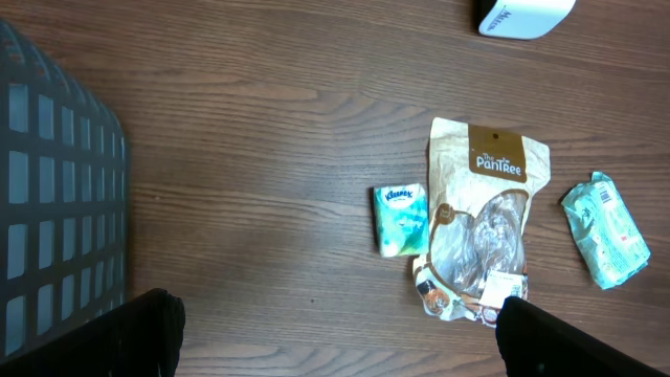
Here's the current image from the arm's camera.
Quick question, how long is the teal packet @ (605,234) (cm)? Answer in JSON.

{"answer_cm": 12.0}

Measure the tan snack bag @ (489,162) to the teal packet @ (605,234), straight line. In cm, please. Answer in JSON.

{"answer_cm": 16.7}

